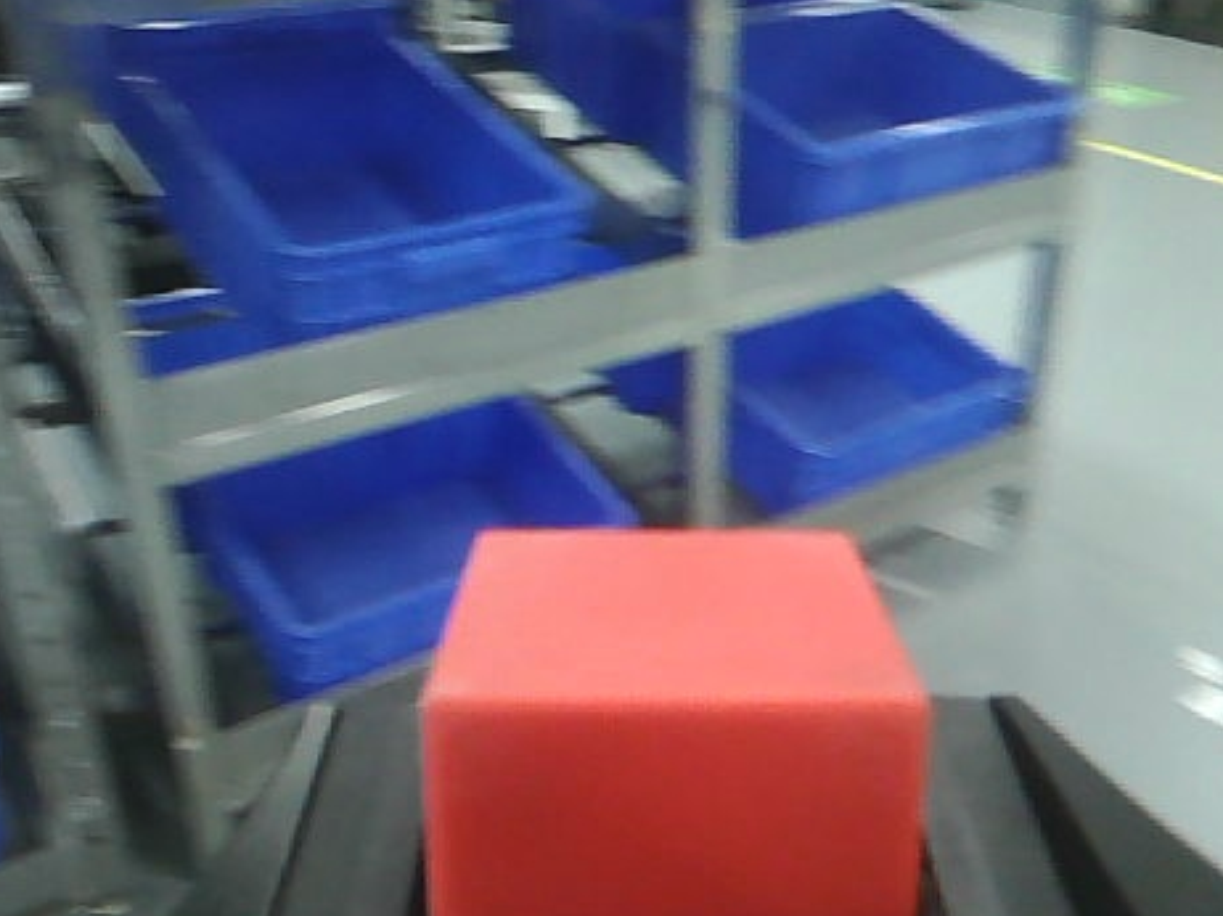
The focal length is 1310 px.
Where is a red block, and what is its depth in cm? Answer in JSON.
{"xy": [676, 718], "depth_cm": 8.7}
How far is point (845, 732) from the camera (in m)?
0.088
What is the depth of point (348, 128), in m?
1.572
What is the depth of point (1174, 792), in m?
1.553
